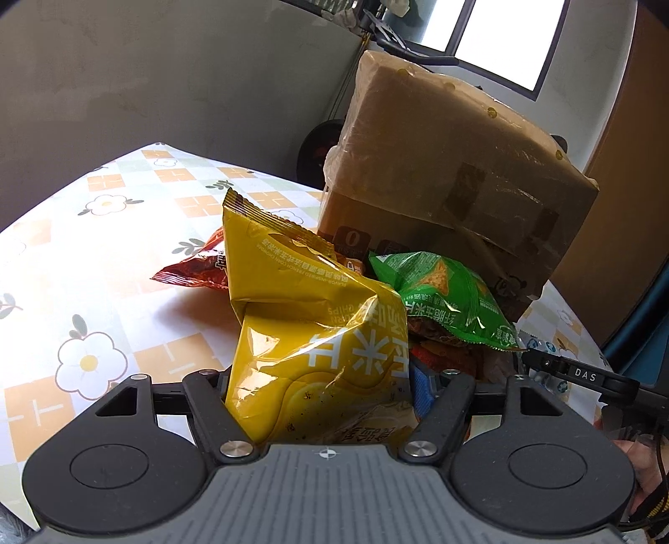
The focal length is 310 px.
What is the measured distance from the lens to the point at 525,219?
277 mm

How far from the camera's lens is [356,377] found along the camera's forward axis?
99 mm

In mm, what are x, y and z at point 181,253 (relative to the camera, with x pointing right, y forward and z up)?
(-143, 272, 25)

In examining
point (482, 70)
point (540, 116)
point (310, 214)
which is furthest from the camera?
point (482, 70)

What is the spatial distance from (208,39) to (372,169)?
39.60 inches

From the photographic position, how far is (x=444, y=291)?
225 mm

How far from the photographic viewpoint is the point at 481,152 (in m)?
0.243

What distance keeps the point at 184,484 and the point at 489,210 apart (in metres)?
0.313

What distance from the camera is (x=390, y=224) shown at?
295 mm

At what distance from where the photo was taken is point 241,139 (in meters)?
1.191

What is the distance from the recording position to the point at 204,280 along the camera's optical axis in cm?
21.4

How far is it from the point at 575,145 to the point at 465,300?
119.7cm

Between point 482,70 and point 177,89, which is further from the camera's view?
point 482,70

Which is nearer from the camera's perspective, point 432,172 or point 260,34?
point 432,172

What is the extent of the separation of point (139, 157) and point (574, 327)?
0.810 m

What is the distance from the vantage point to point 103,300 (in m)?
0.199

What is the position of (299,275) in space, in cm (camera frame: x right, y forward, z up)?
(-1.2, 11.4, 0.2)

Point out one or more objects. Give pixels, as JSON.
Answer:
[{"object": "yellow chip bag", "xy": [310, 334]}]
